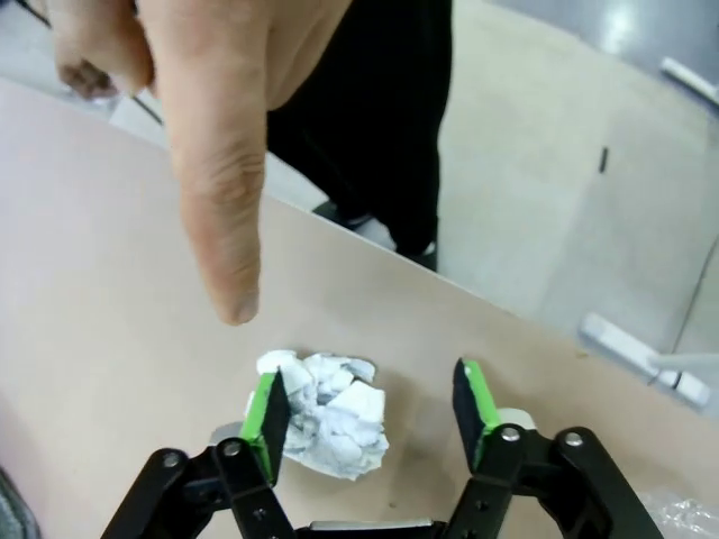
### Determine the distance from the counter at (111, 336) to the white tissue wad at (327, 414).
13.5 cm

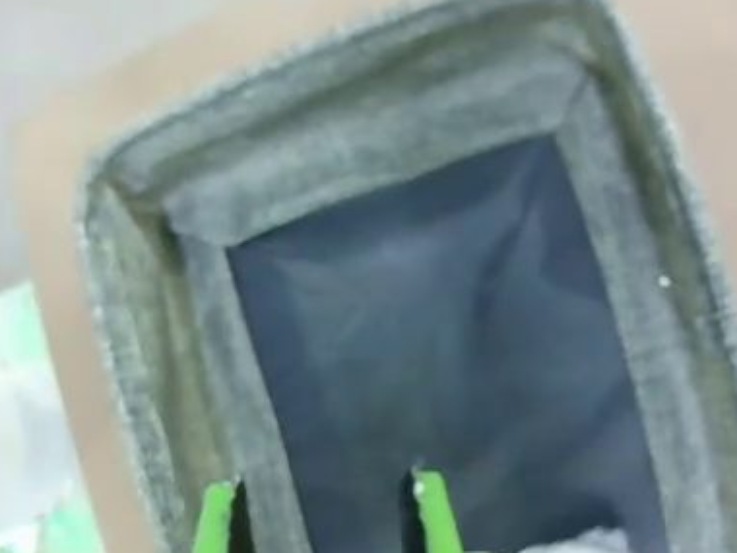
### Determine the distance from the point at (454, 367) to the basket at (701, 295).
12.0 cm

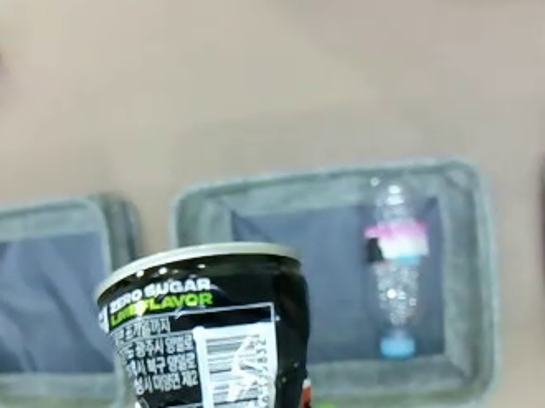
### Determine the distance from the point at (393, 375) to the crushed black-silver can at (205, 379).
49.4 cm

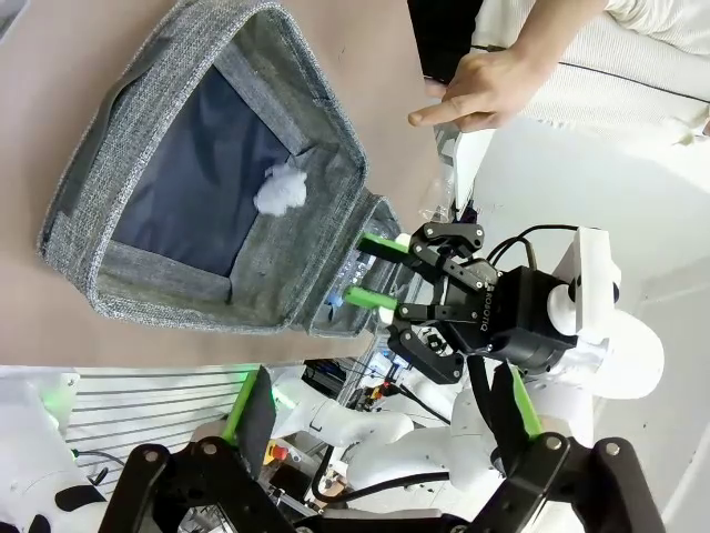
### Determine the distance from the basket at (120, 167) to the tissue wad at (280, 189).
26.0 cm

